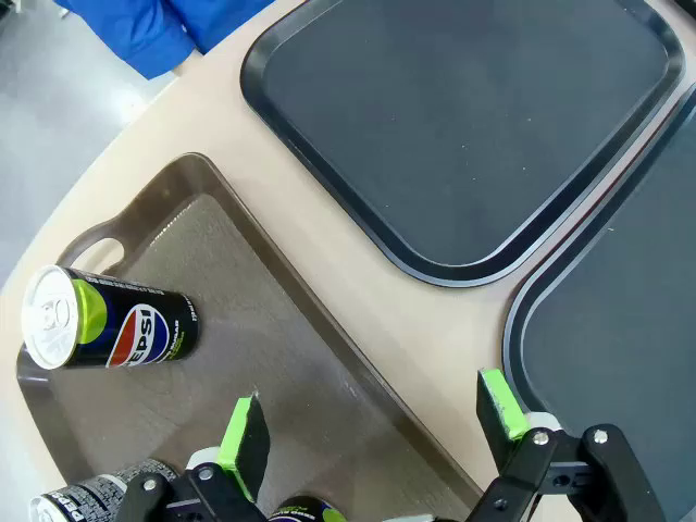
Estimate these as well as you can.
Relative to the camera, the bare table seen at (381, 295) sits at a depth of 244 mm.
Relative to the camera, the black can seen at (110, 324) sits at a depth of 167 mm.
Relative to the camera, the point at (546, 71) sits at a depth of 243 mm.
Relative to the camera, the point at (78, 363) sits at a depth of 154 mm.
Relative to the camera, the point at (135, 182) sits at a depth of 293 mm.
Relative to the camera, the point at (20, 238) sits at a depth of 1154 mm.
